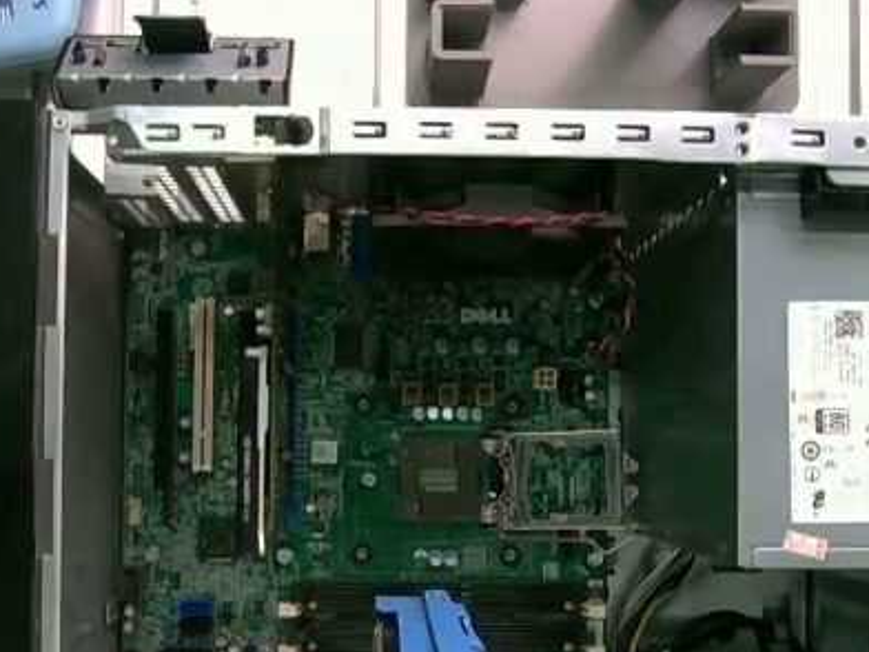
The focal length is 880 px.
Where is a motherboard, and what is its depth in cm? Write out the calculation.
Pixel: (349, 429)
Edge pixels: (128, 461), (624, 466)
Apparent size = √((624 - 128)² + (466 - 461)²) = 496 px
Real size ≈ 24.5 cm
Distance from the camera = focal length × real size / apparent size = 880 × 24.5 / 496 = 43.5 cm
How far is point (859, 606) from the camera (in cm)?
40.6
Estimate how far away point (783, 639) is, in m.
0.449
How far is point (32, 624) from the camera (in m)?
0.286
